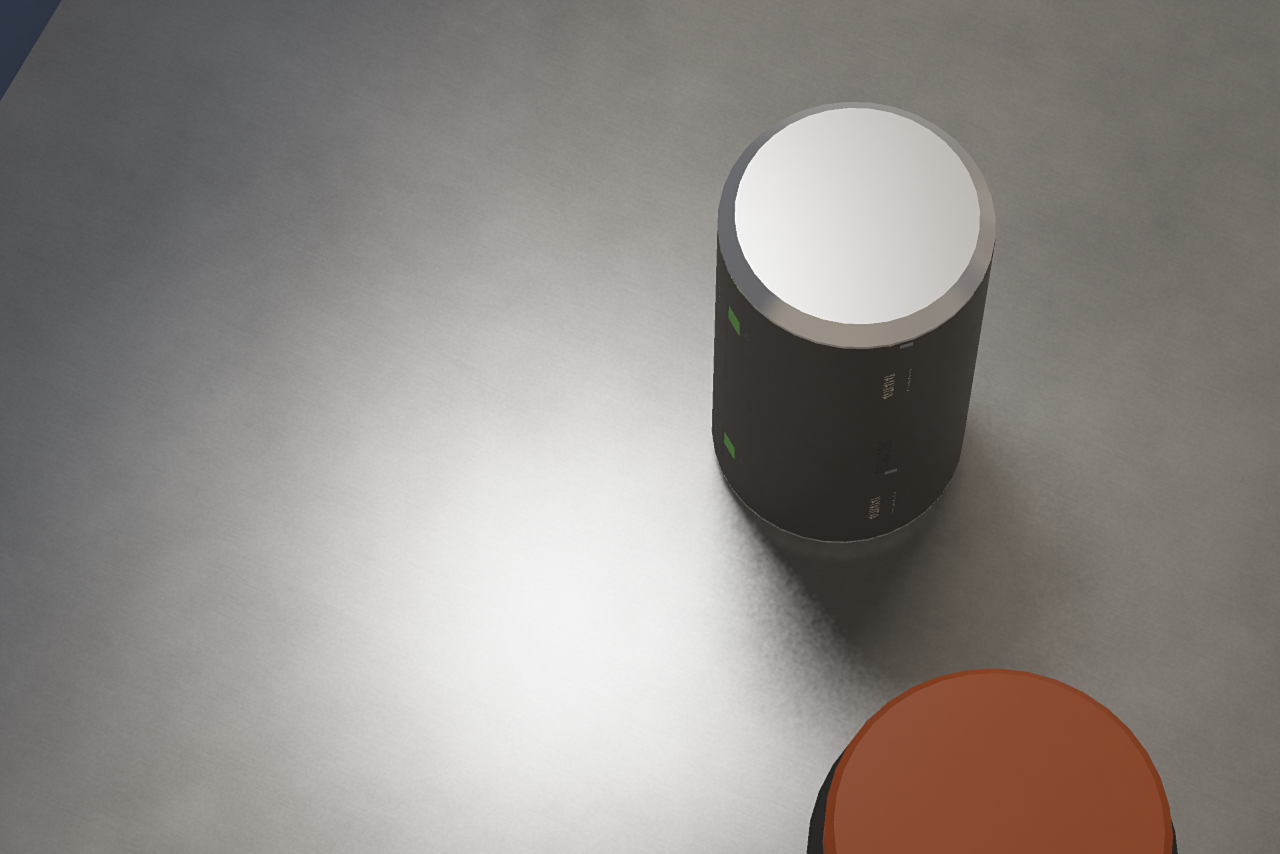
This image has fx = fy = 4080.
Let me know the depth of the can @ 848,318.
about 952 mm

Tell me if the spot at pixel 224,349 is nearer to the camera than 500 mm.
no

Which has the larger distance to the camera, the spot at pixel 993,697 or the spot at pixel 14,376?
the spot at pixel 14,376

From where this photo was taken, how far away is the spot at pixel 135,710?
about 1042 mm

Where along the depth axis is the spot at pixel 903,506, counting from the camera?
about 1045 mm

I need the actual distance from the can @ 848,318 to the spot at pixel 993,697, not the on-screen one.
about 96 mm

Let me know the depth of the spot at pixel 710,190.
about 1106 mm

